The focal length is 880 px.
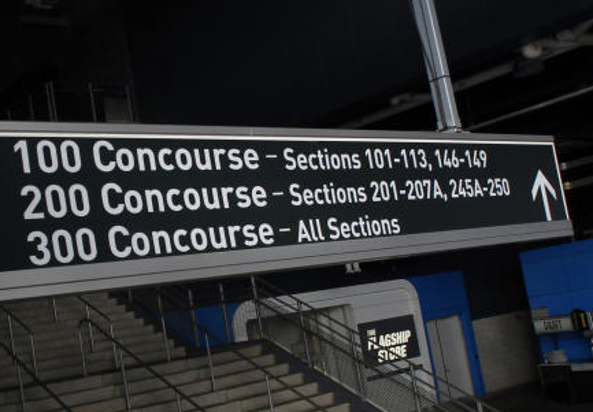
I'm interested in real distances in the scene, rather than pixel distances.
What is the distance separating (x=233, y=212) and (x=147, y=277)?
1.29 ft

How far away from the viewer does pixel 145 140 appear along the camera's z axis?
2517mm

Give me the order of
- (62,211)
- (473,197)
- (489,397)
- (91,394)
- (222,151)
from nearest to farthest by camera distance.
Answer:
(62,211)
(222,151)
(473,197)
(91,394)
(489,397)

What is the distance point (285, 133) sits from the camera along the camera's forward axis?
2933mm

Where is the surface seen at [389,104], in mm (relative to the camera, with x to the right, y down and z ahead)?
(1353, -1476, 12613)

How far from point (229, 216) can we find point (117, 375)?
8700 millimetres

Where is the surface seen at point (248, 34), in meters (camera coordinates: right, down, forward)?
(-0.71, -2.55, 12.87)

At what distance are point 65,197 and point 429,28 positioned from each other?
2502 millimetres

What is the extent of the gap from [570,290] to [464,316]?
8.05ft

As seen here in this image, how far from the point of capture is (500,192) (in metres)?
3.67

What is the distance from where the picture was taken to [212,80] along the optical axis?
13.5 metres

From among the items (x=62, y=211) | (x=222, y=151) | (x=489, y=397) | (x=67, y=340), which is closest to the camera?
(x=62, y=211)

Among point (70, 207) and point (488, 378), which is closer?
point (70, 207)

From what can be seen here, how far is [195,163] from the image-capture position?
2.62 m

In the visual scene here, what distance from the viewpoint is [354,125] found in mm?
13741

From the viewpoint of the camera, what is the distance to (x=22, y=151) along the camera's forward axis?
2.25 meters

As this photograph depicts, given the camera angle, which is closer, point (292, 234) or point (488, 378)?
point (292, 234)

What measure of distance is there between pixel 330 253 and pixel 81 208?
892 millimetres

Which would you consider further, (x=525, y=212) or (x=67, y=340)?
(x=67, y=340)

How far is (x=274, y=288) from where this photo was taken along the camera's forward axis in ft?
44.3

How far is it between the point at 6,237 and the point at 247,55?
1100 cm

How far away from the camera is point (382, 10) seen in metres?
11.0

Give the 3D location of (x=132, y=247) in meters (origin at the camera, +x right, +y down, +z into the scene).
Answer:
(-0.45, 0.11, 2.41)
